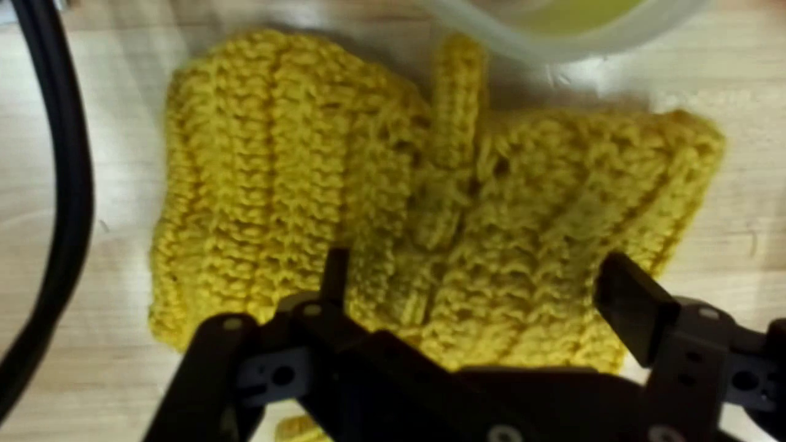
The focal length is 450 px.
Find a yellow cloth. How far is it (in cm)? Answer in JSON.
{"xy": [481, 201], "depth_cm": 14.5}
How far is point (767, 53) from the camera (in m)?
0.159
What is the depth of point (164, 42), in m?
0.153
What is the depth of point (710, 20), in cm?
15.4
